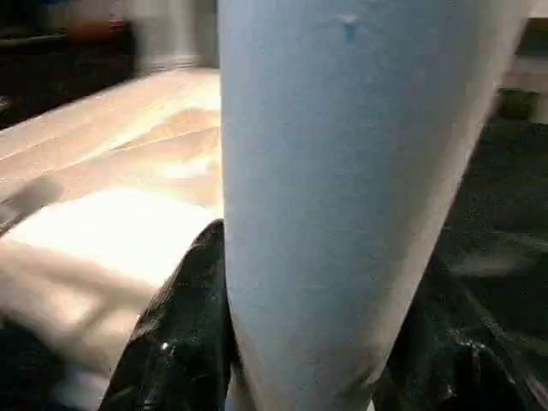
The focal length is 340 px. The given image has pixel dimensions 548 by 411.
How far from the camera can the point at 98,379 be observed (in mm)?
174

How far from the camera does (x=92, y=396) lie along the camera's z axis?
167 millimetres

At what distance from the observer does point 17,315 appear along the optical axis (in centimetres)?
20.2

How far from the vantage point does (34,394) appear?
0.17m

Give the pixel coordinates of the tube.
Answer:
[342, 171]

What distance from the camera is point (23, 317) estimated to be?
0.20 m

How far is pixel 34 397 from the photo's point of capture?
0.546 ft

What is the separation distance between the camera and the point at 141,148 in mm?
348

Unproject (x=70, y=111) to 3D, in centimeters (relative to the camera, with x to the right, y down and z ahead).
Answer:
(-25.4, -12.5, 41.7)

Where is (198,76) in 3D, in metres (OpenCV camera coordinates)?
(-0.131, -0.229, 0.569)

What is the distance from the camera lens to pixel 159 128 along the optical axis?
1.281ft

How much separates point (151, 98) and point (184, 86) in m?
0.07
